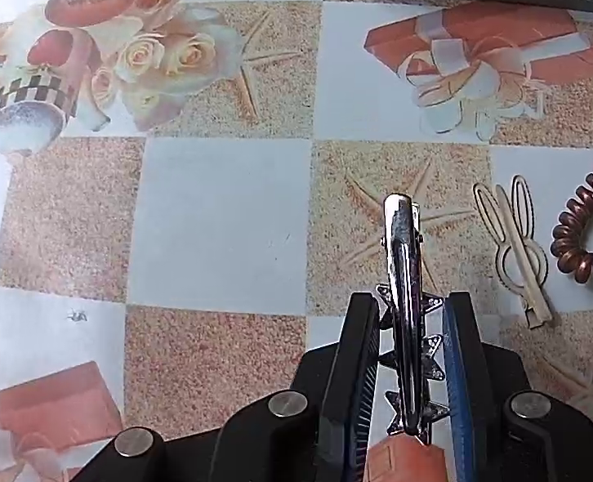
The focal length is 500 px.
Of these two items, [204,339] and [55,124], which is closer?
[204,339]

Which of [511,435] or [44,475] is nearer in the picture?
[511,435]

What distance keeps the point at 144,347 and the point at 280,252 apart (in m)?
0.061

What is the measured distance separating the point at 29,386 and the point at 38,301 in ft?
0.110

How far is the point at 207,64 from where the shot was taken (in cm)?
19.4

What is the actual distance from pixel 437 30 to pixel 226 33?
0.088 metres

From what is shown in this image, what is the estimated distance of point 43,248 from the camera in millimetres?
185

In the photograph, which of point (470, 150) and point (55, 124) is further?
point (55, 124)

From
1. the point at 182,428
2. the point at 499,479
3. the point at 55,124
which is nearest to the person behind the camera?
the point at 499,479

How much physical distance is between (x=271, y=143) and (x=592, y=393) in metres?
0.149

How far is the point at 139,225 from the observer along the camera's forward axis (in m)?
0.183

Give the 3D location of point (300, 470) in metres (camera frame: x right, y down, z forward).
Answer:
(-0.001, 0.035, 0.072)

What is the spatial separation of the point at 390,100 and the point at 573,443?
0.148 meters

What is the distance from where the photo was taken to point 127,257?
0.181 m

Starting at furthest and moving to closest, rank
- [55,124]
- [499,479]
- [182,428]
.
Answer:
[55,124] > [182,428] > [499,479]

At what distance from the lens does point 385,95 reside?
0.601 feet

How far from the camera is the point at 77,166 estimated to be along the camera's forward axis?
0.628ft

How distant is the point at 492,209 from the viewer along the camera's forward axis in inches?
6.70

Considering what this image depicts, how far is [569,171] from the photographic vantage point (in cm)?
17.0

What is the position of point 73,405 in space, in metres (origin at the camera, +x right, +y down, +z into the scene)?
(-0.087, 0.063, 0.172)

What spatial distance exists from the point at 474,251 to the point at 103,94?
16.1 centimetres

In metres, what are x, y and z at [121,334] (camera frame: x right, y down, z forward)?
(-0.065, 0.035, 0.176)

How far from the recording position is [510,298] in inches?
6.44
